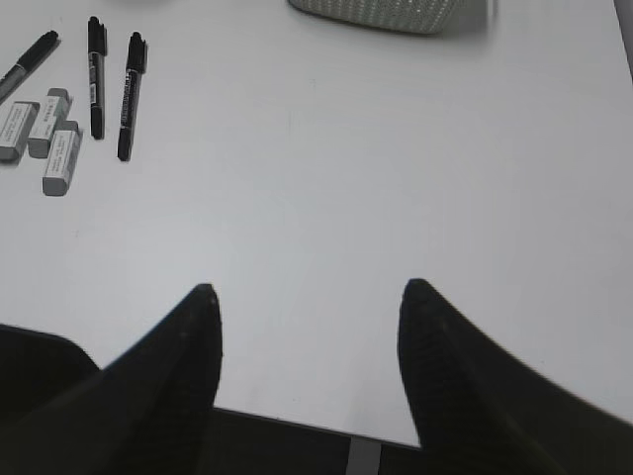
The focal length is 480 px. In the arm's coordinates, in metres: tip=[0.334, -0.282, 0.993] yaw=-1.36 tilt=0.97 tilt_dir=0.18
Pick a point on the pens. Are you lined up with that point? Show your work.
Pens: at (95, 74)
Spot straight below the gripper: (294, 435)
Gap right in the image: about -0.172 m
Gap up in the image: about 0.284 m
Image right, in the arm's axes = (cos(yaw), sin(yaw)) = (cos(-1.36), sin(-1.36)) = (0.209, -0.978)
Image up, in the arm's axes = (-sin(yaw), cos(yaw)) = (0.978, 0.209)
Move = gap right * image right + gap up * image up = -0.172 * (0.209, -0.978) + 0.284 * (0.978, 0.209) = (0.242, 0.228) m
Goal = tip + move = (0.334, -0.282) + (0.242, 0.228) = (0.576, -0.054) m
Length of the move = sqrt(0.242^2 + 0.228^2) = 0.332 m
Lined up (within 0.02 m)? 0.332 >= 0.02, so no
